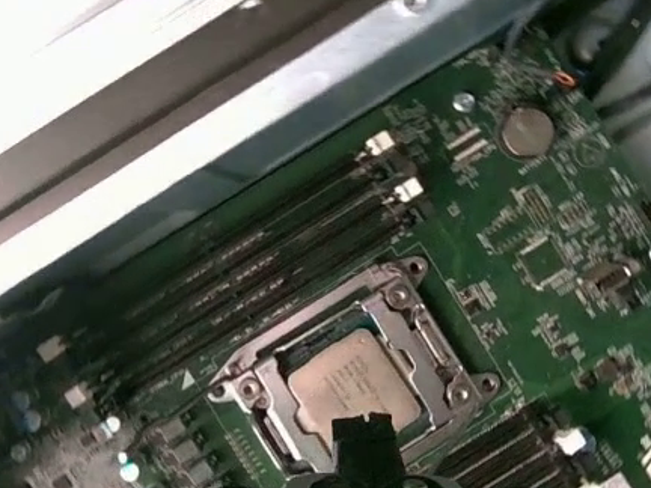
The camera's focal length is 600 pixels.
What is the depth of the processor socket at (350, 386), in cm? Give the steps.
Actual span ≈ 8.2 cm
Edges: (262, 440), (441, 333)
Span in the image = √((441 - 262)² + (440 - 333)²) = 209 px
Distance = focal length · actual span / span in the image = 600 · 8.2 / 209 = 23.5 cm
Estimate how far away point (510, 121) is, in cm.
23.7
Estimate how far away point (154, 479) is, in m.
0.241
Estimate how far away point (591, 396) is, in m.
0.243
